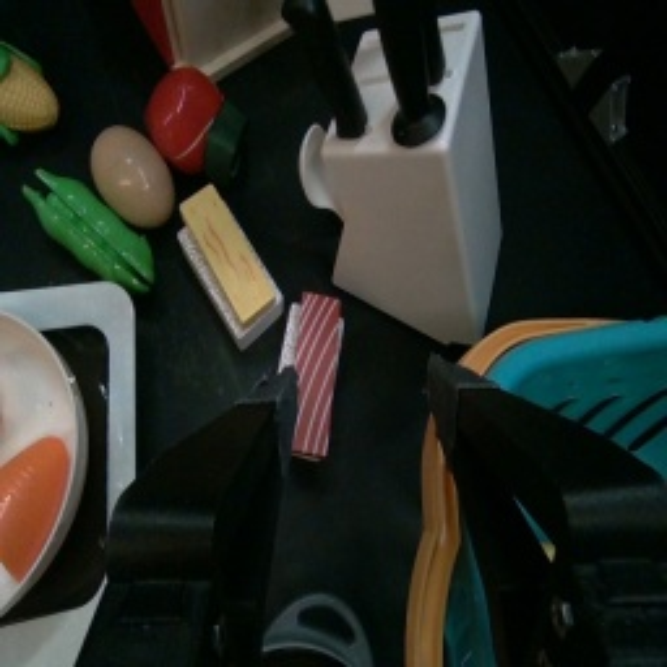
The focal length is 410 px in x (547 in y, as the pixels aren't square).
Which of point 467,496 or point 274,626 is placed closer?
point 467,496

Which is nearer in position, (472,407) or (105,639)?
(105,639)

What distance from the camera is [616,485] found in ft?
0.240

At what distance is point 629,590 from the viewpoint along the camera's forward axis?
0.068 metres

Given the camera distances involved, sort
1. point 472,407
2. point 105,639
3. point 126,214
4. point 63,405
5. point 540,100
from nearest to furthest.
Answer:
point 105,639 < point 472,407 < point 63,405 < point 126,214 < point 540,100

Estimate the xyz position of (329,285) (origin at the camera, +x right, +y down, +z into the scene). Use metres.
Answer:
(-0.004, -0.026, 0.310)

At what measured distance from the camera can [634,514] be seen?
7.1 centimetres

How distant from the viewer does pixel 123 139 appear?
27.4cm

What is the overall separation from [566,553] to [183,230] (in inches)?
10.58

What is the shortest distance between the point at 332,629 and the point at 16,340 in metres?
0.206

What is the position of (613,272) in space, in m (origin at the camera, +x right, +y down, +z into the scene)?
(0.240, -0.038, 0.349)

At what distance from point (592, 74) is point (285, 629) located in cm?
41.2

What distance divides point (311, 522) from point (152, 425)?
0.374 ft

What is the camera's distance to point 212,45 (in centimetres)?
32.7

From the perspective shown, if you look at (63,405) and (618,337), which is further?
(63,405)

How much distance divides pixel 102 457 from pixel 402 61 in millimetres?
227

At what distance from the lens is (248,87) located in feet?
1.151

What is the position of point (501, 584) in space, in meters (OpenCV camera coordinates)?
(0.041, 0.047, 0.101)

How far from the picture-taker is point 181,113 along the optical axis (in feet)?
0.927

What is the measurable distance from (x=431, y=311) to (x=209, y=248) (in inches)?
6.10

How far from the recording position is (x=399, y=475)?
0.278 m

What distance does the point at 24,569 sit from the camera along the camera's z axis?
189 millimetres

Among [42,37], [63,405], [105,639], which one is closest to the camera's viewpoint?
[105,639]
